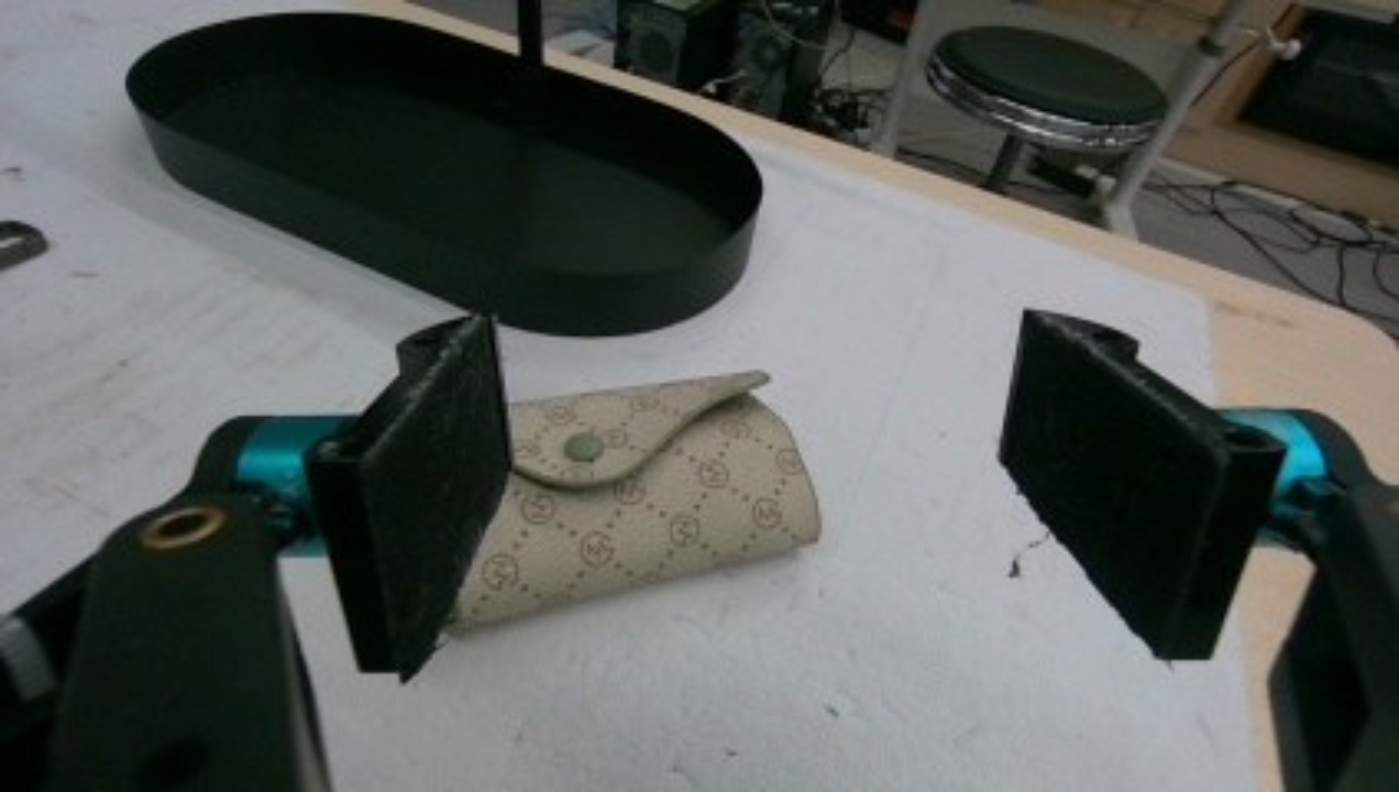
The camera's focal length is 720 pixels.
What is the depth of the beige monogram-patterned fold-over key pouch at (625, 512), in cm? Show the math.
Actual size ≈ 5.5 cm
Edge pixels: (597, 394), (643, 583)
Size in pixels = sqrt((643 - 597)^2 + (583 - 394)^2) = 195 px
Depth = focal length * actual size / size in pixels = 720 * 5.5 / 195 = 20.3 cm
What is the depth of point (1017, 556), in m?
0.225
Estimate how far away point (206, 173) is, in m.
0.290
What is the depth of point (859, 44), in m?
2.330
